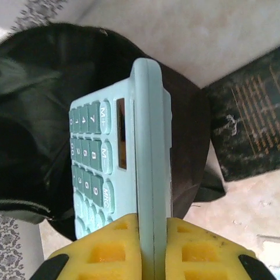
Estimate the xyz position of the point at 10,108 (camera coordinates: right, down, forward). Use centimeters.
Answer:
(-14.1, -3.5, 25.7)

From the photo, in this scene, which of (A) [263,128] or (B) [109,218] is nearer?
(B) [109,218]

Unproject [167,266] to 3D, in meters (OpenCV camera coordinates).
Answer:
(0.007, 0.033, 0.059)

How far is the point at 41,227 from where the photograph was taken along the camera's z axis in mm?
711

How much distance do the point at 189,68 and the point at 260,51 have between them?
0.110 m

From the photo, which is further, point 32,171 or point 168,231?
point 32,171

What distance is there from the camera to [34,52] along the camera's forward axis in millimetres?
242

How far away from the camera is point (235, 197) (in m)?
0.323

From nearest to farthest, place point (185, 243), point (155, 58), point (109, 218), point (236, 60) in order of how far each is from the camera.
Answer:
point (185, 243)
point (109, 218)
point (236, 60)
point (155, 58)

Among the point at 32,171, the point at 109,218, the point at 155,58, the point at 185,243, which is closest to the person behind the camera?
the point at 185,243

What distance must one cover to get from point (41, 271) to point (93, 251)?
0.052 ft

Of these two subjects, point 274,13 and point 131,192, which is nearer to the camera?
point 131,192

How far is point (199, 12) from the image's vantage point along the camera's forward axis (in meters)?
0.363

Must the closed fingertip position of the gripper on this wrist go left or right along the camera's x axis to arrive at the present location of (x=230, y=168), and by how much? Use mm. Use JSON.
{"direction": "right", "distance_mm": 119}

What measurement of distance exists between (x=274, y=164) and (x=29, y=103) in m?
0.299

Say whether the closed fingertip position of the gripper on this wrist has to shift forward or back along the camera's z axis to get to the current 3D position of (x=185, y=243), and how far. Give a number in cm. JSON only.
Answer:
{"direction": "back", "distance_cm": 2.4}

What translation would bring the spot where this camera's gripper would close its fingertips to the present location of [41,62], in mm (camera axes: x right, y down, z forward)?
(-111, -119, 158)

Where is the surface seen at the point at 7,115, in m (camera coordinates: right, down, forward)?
(-0.144, -0.026, 0.257)

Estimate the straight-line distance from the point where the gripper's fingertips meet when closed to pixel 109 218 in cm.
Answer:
4.0

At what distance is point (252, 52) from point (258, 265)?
1.057ft

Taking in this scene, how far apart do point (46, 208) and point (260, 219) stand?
0.282 meters

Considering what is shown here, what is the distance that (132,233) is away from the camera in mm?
76

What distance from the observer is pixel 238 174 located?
301 millimetres

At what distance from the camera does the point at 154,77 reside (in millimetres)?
76

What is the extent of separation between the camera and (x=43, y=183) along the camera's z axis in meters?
0.291

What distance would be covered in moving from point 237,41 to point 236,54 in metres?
0.019

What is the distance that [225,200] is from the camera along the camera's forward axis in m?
0.332
